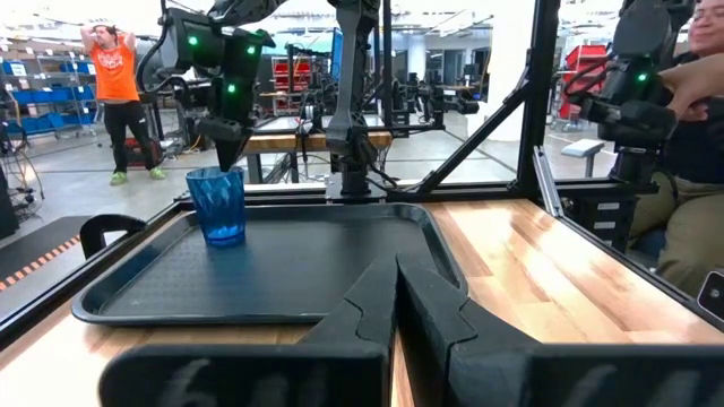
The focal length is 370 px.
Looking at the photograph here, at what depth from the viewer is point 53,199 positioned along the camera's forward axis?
3.512m

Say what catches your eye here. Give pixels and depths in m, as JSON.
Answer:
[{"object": "tray floor", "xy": [261, 284], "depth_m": 0.487}]

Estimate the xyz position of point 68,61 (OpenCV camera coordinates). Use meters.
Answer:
(-4.021, -1.977, 4.924)

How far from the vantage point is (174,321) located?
396 mm

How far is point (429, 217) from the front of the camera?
63.9cm

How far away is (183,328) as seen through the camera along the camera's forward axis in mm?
397

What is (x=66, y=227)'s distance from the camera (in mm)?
2899

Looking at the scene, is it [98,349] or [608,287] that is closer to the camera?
[98,349]

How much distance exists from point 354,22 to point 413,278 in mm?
681

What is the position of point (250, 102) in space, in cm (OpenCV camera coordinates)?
(-17.1, -15.7, 54.8)

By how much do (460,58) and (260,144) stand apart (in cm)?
384.4

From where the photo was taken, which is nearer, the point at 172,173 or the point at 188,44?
the point at 188,44

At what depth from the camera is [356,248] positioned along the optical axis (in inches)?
22.87

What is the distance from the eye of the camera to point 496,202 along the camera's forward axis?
773 millimetres

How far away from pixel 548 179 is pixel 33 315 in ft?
2.681

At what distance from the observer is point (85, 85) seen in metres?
5.190

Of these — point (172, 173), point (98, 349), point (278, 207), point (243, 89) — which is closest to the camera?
point (98, 349)

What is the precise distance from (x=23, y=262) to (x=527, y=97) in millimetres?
3077
